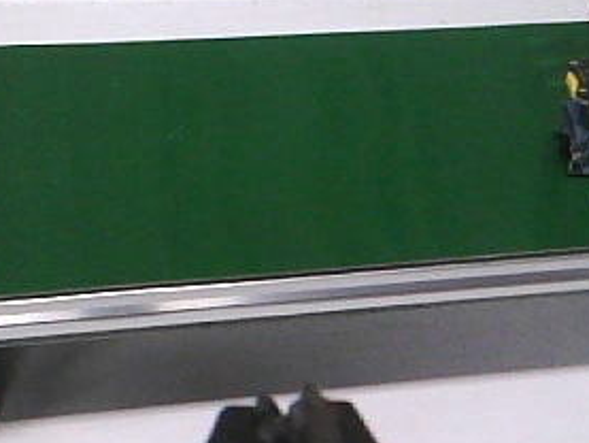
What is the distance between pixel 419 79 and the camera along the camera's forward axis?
1.531 feet

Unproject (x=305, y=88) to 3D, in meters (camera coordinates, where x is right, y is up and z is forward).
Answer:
(0.005, 0.058, 0.458)

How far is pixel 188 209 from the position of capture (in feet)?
1.31

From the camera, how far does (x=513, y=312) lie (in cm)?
46.7

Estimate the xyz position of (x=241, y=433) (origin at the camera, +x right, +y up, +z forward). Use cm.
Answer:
(-0.6, -2.2, 11.0)

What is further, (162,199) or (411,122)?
(411,122)

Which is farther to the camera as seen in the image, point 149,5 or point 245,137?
point 149,5

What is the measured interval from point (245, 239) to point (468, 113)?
4.89 inches

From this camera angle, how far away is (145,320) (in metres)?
0.38

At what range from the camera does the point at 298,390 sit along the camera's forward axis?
16.89 inches

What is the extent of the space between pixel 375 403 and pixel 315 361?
0.104ft

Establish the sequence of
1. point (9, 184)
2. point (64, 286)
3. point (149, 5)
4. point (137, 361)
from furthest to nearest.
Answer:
point (149, 5)
point (137, 361)
point (9, 184)
point (64, 286)

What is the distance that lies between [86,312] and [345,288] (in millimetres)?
94

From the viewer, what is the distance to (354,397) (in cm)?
42.7

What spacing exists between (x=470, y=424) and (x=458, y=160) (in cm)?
10.7

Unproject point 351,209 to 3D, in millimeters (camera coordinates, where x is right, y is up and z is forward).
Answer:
(22, 5, 405)

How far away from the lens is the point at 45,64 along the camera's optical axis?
1.497ft

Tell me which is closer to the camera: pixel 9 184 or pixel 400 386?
pixel 9 184

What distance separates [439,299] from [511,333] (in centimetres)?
7.5

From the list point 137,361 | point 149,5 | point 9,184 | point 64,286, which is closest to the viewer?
point 64,286

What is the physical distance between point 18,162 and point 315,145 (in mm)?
120

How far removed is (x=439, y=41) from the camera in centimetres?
48.8

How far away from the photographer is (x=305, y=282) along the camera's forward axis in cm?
38.1
